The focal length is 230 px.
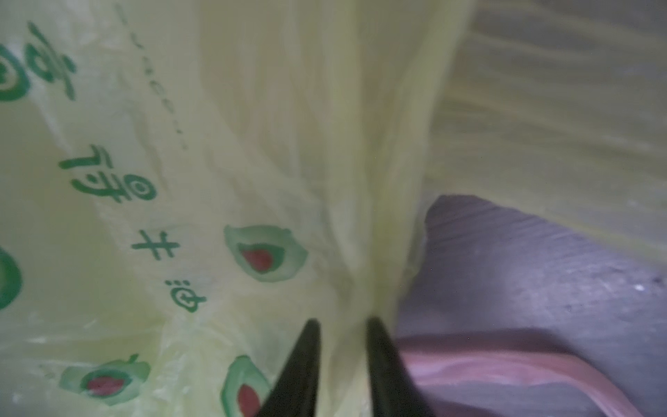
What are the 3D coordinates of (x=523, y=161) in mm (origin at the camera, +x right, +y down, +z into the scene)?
(62, -13, 79)

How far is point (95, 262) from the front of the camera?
139mm

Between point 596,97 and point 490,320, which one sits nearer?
point 596,97

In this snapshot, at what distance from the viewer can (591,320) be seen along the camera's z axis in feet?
0.268

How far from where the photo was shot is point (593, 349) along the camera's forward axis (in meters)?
0.083

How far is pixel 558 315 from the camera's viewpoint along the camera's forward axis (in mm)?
85

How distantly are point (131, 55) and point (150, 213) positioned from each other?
0.070m

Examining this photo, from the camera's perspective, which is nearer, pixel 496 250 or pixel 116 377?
pixel 496 250

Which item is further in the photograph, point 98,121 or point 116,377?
point 116,377

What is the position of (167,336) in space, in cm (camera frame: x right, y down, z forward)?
(-11.4, 8.4, 15.5)

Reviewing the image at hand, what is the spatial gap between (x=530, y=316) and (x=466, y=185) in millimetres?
53

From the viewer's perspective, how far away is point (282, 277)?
0.119 m

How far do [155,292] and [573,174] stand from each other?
0.693 ft

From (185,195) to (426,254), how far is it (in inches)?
4.66

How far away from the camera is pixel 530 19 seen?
7.5 centimetres

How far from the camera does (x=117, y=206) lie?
0.127 meters

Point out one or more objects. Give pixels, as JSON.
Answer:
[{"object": "green bag", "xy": [252, 108]}]

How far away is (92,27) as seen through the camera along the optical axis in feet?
0.317
